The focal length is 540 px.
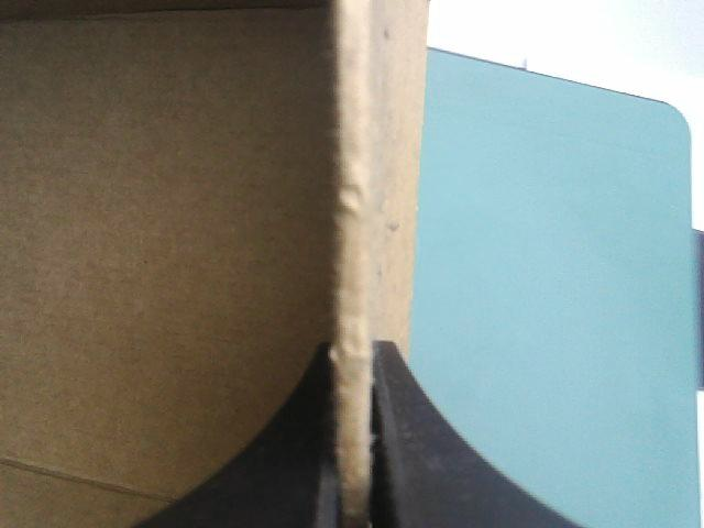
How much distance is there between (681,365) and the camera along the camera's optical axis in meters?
0.417

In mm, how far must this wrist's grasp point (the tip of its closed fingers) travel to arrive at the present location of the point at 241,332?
73

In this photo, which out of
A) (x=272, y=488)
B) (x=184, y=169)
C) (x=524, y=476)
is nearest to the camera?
(x=272, y=488)

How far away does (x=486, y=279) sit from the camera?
1.333 ft

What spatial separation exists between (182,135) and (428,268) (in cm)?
25.2

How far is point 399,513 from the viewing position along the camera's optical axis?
0.061 m

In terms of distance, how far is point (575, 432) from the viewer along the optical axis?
387 millimetres

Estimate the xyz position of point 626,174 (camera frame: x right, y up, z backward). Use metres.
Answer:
(0.228, 0.053, -0.454)

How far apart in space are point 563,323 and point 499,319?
1.97 inches

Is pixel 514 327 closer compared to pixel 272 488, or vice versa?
pixel 272 488

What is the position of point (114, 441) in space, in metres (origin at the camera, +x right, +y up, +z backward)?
(-0.086, -0.074, -0.201)

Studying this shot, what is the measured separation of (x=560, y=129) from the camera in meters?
0.452

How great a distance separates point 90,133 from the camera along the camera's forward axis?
192 millimetres

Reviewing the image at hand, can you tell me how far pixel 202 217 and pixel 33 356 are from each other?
0.292 ft

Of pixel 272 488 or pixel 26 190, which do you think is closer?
pixel 272 488

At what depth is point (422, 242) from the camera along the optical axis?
40.5 centimetres

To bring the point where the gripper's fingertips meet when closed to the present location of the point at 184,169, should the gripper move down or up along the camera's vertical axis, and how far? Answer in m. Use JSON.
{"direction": "up", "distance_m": 0.055}

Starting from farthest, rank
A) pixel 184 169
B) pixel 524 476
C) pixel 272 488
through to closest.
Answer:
1. pixel 524 476
2. pixel 184 169
3. pixel 272 488

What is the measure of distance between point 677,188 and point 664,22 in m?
0.180

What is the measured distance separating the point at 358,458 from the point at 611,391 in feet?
1.236

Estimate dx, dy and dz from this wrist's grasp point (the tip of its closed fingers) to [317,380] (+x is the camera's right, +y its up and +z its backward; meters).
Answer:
(-0.007, 0.006, 0.024)

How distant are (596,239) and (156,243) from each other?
0.357 meters

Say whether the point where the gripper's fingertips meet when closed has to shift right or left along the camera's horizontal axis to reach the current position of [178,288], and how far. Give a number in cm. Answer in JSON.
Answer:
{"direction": "left", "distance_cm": 6.1}

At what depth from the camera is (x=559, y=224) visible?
430mm

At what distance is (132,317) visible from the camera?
0.637ft

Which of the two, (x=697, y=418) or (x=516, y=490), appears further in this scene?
(x=697, y=418)

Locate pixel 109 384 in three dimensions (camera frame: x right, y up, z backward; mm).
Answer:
(-88, -53, -199)
